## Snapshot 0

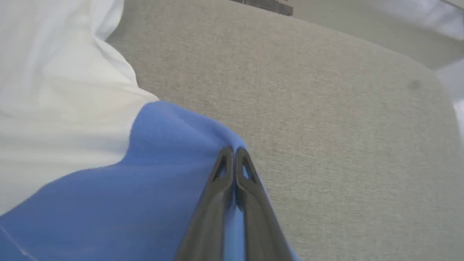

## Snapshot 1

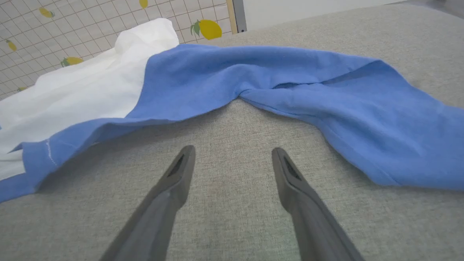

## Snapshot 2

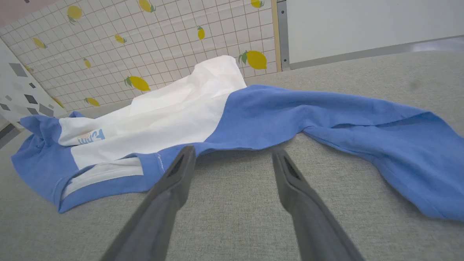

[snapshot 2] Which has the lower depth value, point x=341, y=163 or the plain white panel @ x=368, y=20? point x=341, y=163
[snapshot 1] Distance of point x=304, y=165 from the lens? 13.2 cm
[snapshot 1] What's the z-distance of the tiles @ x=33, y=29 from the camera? 69.0 cm
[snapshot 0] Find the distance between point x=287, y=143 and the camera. 18.0 cm
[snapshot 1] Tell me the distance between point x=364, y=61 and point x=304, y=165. 10.9 cm
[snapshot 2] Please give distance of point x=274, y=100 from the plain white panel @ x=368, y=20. 97.3 cm
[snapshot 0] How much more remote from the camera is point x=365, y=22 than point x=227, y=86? 59.1 cm
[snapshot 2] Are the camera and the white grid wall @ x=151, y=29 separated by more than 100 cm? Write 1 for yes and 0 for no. 0
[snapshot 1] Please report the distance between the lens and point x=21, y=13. 64.7 cm
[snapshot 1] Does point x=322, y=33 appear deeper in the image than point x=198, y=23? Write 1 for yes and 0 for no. 0
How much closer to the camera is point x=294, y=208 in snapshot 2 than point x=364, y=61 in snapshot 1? 8.8 cm
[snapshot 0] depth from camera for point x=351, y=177 18.8 cm
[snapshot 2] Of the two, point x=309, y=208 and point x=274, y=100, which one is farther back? point x=274, y=100
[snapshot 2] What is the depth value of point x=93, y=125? 29.4 cm
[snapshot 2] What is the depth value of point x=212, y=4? 72.8 cm
